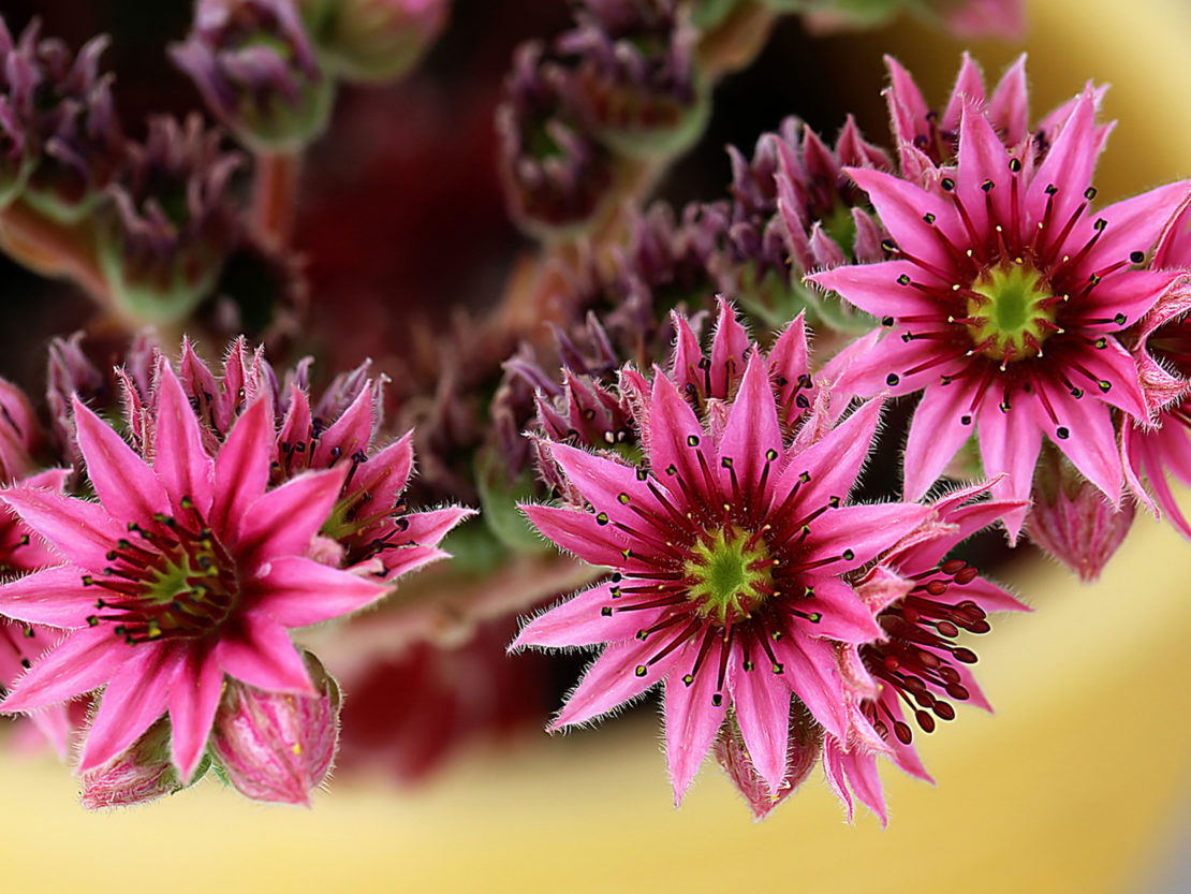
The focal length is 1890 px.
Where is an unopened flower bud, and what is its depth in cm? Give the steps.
Location: (168, 222)
Edges: (147, 322), (194, 115)
Size in pixels = sqrt((194 - 147)**2 + (322 - 115)**2) = 212 px
True size ~ 1.4 cm
Distance from the camera = focal length * true size / size in pixels = 1890 * 1.4 / 212 = 12.5 cm
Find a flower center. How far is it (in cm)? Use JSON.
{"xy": [165, 582], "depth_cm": 9.9}
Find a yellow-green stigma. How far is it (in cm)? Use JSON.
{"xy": [1011, 311], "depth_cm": 10.1}
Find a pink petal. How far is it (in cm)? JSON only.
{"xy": [692, 715], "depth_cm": 9.7}
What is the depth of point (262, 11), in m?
0.12
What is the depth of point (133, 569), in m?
0.10
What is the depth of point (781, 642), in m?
0.10
